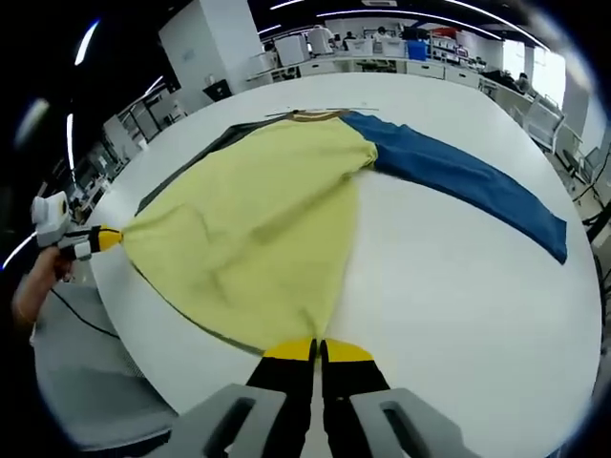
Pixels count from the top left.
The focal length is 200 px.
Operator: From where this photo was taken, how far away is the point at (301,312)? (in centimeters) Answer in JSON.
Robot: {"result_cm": 13.7}
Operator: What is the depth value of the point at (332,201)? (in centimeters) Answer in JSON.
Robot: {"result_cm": 20.0}
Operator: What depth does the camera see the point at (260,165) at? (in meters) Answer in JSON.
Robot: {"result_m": 0.274}
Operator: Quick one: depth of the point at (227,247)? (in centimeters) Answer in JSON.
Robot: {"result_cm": 18.6}
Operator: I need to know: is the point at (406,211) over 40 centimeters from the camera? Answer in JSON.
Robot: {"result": false}
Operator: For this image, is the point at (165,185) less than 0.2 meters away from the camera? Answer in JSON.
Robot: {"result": false}
